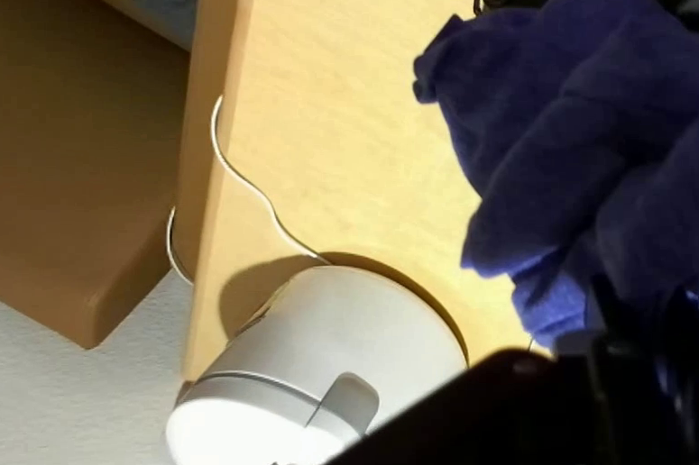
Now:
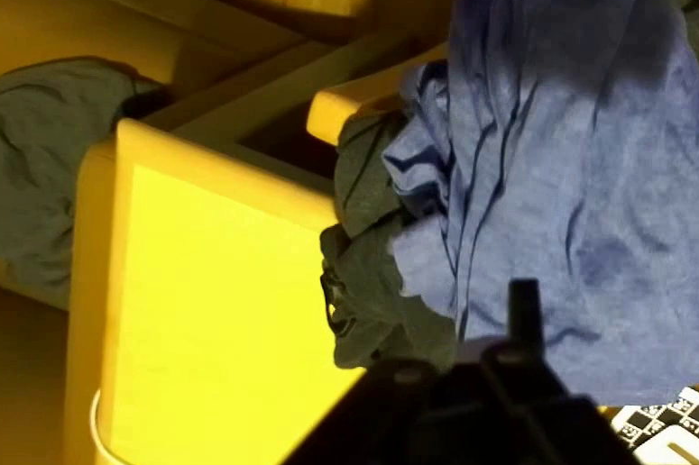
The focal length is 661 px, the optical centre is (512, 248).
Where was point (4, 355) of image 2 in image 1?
[126, 77]
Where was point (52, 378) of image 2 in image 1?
[169, 107]
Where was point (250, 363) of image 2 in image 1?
[377, 78]
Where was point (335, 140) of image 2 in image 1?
out of view
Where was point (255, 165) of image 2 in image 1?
out of view
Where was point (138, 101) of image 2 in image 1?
out of view
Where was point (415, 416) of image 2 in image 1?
on the gripper
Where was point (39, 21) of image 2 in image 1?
out of view
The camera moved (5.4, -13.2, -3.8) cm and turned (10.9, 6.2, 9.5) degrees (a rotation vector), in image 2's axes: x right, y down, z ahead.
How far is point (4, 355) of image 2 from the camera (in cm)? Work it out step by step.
In image 1: (126, 77)
Lens distortion: small
Without the rotation = (126, 77) rotated by (-10.9, -6.2, -9.5) degrees = (19, 273)
Disparity in y = 273 - 355 = -82 px
Pixels from centre = 273 - 248 = 25 px
Depth = (focal length * move down - pixels from centre * move ahead) / disparity = (661 * (-13.2) - 25 * (-3.8)) / (-82) = (-8725.2 - (-95)) / (-82) = -8630.2 / (-82) = 105.2 cm
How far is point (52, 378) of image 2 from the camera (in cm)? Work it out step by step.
In image 1: (169, 107)
Lens distortion: small
Without the rotation = (169, 107) rotated by (-10.9, -6.2, -9.5) degrees = (69, 297)
Disparity in y = 297 - 378 = -81 px
Pixels from centre = 297 - 248 = 49 px
Depth = (focal length * move down - pixels from centre * move ahead) / disparity = (661 * (-13.2) - 49 * (-3.8)) / (-81) = (-8725.2 - (-186.2)) / (-81) = -8539 / (-81) = 105.4 cm
